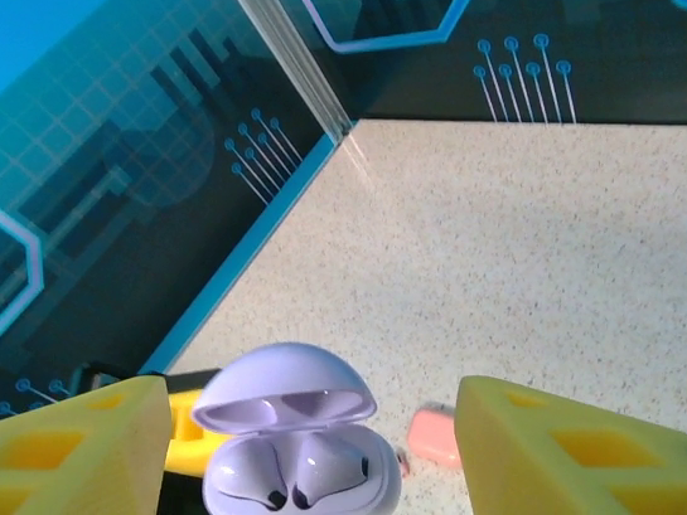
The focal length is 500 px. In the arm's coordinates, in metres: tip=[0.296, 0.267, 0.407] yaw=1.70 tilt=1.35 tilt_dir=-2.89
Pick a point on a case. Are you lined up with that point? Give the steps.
Case: at (303, 465)
Spot straight below the gripper: (390, 472)
Gap right in the image ≈ -0.017 m
Gap up in the image ≈ 0.001 m
Image right, in the arm's axes = (cos(yaw), sin(yaw)) = (cos(1.70), sin(1.70)) = (-0.129, 0.992)
Image up, in the arm's axes = (-sin(yaw), cos(yaw)) = (-0.992, -0.129)
Move = gap right × image right + gap up × image up = -0.017 × (-0.129, 0.992) + 0.001 × (-0.992, -0.129) = (0.001, -0.017) m
Goal = tip + move = (0.296, 0.267) + (0.001, -0.017) = (0.297, 0.250) m
Length of the move = √(0.001² + (-0.017)²) = 0.017 m
Lined up (within 0.02 m)? 0.017 < 0.02, so yes
